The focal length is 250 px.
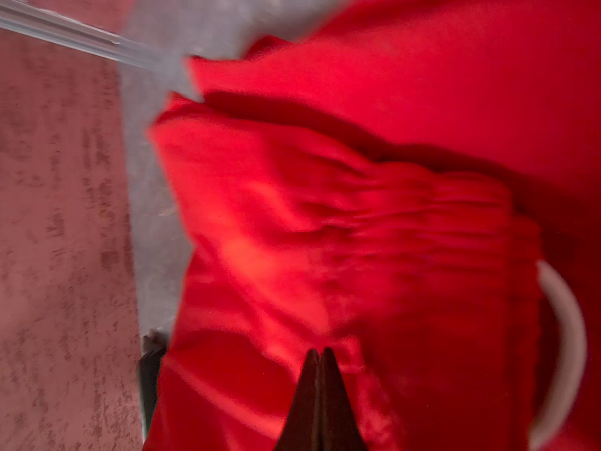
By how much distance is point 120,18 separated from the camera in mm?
483

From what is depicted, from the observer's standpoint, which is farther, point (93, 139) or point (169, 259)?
point (93, 139)

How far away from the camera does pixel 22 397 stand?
1.674ft

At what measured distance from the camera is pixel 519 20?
0.065 meters

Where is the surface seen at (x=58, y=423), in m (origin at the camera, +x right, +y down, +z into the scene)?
(-0.483, 0.371, 0.546)

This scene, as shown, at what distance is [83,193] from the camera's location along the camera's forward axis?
553mm

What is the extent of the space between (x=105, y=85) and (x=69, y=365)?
0.551 metres

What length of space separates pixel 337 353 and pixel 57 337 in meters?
0.669

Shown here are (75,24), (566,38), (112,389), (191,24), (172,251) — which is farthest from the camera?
(112,389)

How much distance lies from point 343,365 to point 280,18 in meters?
0.178

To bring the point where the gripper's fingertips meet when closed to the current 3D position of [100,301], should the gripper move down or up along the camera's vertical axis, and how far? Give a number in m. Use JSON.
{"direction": "down", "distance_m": 0.105}

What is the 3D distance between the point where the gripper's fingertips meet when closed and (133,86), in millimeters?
543

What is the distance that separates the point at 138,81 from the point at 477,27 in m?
0.511

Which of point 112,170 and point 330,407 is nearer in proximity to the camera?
point 330,407

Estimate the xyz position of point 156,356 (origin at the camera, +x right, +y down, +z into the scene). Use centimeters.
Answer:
(-21.8, 18.7, 40.6)

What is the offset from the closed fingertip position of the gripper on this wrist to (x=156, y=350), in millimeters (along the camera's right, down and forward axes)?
(-228, 135, 319)

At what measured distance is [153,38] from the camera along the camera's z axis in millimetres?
353

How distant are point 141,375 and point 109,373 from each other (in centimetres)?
29.7

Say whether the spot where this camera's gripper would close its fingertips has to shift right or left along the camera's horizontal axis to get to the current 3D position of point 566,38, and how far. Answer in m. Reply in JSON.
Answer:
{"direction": "right", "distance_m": 0.064}

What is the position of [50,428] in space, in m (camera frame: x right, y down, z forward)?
(-0.491, 0.375, 0.539)

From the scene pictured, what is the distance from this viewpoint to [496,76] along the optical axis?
71 millimetres

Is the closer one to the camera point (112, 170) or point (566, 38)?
point (566, 38)

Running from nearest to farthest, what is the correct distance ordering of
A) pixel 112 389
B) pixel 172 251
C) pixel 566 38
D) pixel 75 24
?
pixel 566 38 < pixel 172 251 < pixel 75 24 < pixel 112 389

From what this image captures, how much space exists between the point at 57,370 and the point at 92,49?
60.7 centimetres

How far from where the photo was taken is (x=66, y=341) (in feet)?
1.787

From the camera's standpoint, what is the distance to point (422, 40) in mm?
79

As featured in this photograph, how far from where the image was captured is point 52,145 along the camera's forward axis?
51.7 cm
